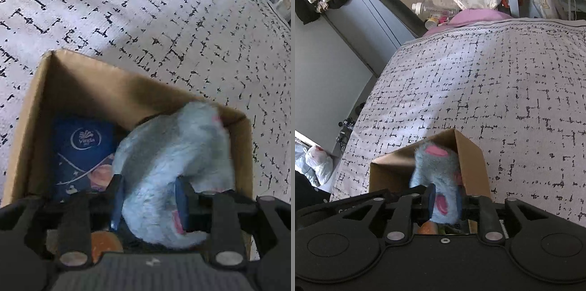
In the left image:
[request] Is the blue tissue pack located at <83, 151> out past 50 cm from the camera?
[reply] nope
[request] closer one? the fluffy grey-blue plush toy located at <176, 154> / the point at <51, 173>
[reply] the fluffy grey-blue plush toy located at <176, 154>
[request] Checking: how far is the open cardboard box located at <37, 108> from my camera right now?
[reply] 14 cm
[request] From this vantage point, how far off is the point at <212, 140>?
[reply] 16 cm
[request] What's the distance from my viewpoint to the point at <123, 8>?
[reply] 29 cm
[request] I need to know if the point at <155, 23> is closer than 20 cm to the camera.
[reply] nope
